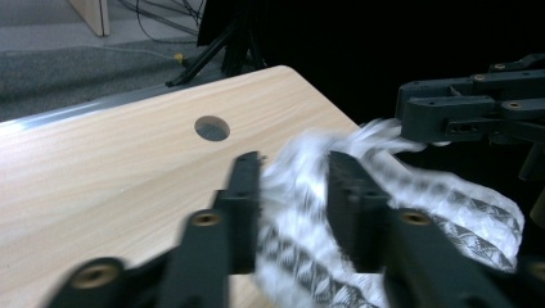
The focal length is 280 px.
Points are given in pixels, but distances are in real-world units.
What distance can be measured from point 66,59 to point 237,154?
1.284m

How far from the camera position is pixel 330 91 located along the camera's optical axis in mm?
1172

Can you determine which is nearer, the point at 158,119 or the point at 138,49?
the point at 158,119

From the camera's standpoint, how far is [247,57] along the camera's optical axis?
1.460m

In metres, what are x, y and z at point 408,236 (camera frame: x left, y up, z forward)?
(-0.031, -0.019, 0.063)

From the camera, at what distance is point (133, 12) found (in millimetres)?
1624

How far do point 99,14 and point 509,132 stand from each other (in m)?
1.662

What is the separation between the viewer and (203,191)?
12.74 inches

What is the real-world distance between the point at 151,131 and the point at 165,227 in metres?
0.133

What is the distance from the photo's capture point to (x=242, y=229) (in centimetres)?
7.9

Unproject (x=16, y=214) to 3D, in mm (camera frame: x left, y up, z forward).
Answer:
(227, -54, 245)

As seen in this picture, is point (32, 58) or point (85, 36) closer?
point (32, 58)

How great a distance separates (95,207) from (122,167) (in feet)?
0.173

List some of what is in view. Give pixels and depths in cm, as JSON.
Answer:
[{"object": "desk", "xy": [97, 173], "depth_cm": 29.3}]

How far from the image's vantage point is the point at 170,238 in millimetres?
277

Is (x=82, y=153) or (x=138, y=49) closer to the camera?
(x=82, y=153)

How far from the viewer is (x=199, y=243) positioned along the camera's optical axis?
0.062 metres

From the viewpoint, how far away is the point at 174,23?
5.524 ft
